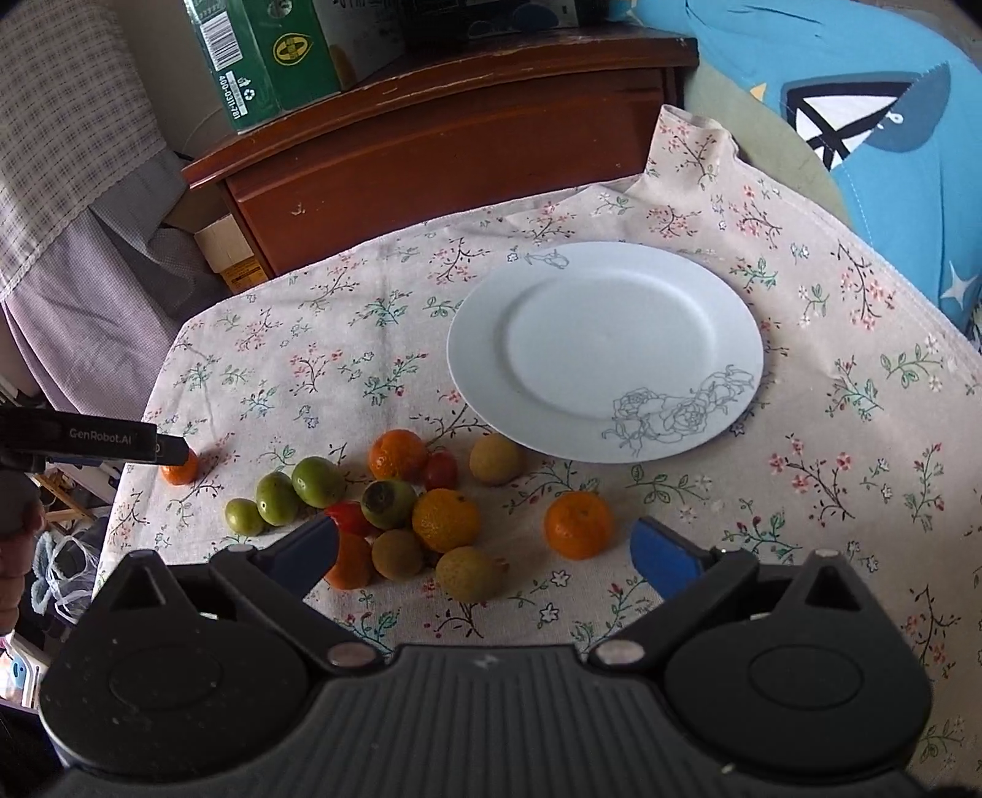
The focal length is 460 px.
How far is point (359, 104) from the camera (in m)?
0.311
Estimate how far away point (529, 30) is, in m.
0.424
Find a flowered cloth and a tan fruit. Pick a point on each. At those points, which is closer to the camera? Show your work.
Flowered cloth: pixel (850, 453), depth ≈ 20.3 cm
Tan fruit: pixel (496, 458), depth ≈ 23.7 cm
Depths: 20.3 < 23.7
Closer: flowered cloth
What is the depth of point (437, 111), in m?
0.337
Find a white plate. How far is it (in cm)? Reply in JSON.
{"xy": [598, 350], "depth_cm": 28.6}
